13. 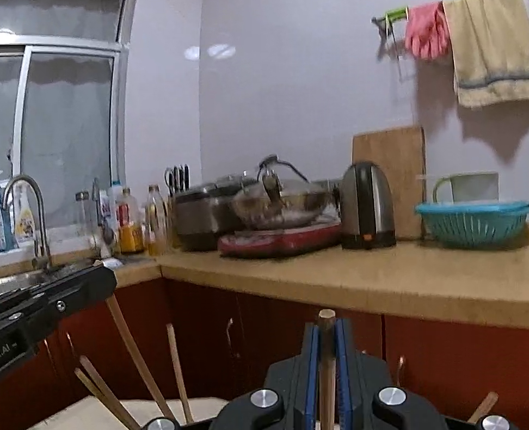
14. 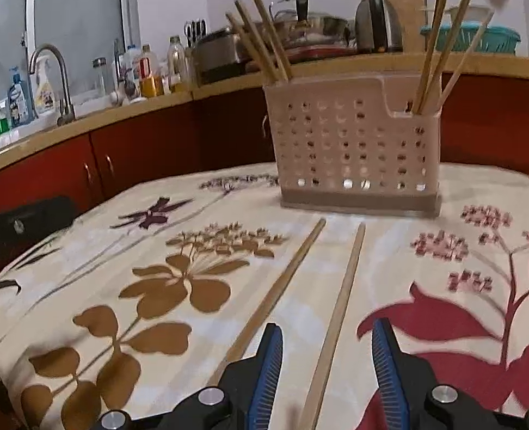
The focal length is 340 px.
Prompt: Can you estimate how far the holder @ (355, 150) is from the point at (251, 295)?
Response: 17.7 centimeters

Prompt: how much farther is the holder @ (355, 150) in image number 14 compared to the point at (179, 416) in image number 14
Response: 25.1 centimeters

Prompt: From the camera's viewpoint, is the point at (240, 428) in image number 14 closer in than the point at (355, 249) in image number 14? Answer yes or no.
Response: yes

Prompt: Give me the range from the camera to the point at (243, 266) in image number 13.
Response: 79.6 centimeters

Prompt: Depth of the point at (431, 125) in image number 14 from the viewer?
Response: 27.6 centimeters

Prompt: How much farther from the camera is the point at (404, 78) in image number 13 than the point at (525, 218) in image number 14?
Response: 70.4 centimeters

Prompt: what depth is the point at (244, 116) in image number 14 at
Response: 95.7 centimeters

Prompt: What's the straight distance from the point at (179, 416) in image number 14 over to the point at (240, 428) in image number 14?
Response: 1.5 centimeters

